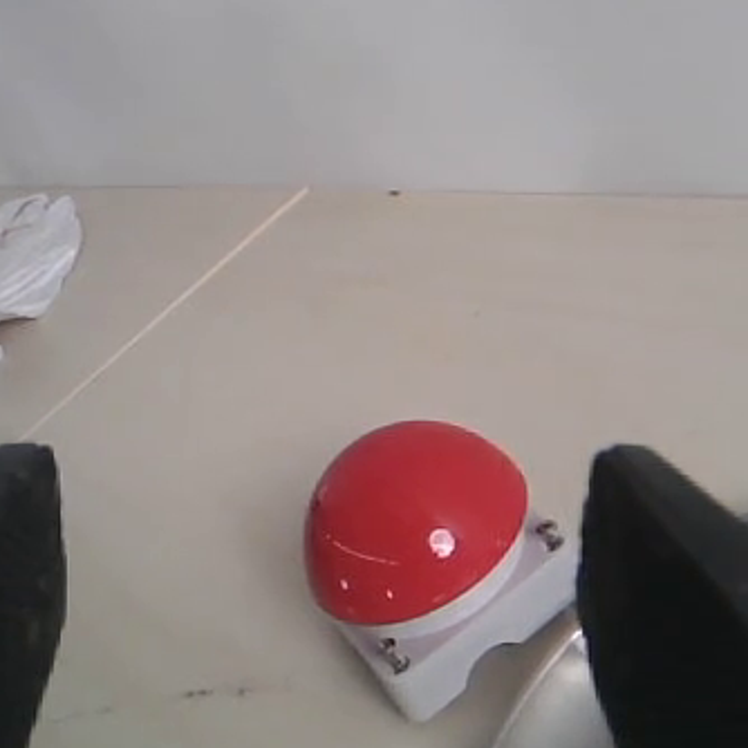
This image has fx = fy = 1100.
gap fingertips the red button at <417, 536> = 28 cm
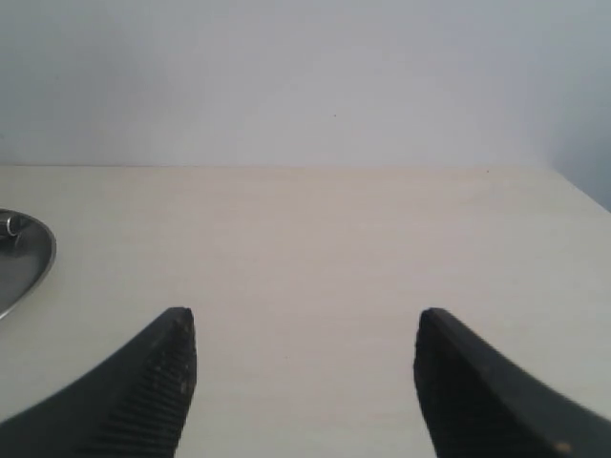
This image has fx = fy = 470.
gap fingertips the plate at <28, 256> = 43 cm
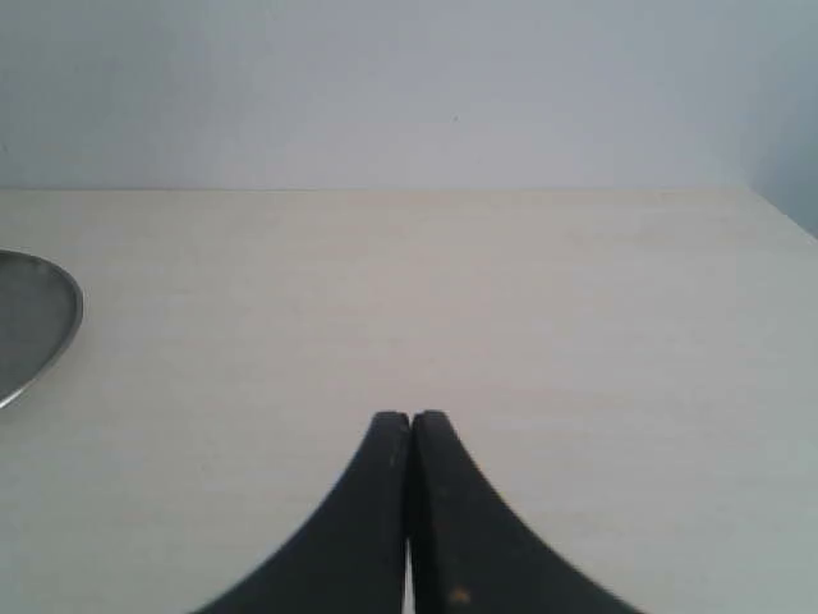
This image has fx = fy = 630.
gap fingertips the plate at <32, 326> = 41 cm
